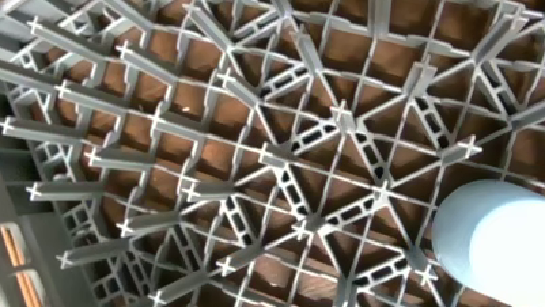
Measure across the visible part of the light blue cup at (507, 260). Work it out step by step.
Real size ≈ 5.8 cm
Endpoints: (491, 298), (536, 193)
Size in the image = sqrt((536 - 491)^2 + (298 - 193)^2) = 114 px
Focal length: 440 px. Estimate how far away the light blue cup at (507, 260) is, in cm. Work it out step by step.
Distance from the camera = focal length * real size / size in the image = 440 * 5.8 / 114 = 22.4 cm
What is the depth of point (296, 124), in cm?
33.1
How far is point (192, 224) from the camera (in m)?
0.357
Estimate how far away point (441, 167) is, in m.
0.311
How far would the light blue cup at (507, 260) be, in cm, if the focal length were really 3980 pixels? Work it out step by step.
Distance from the camera = focal length * real size / size in the image = 3980 * 5.8 / 114 = 202.5 cm
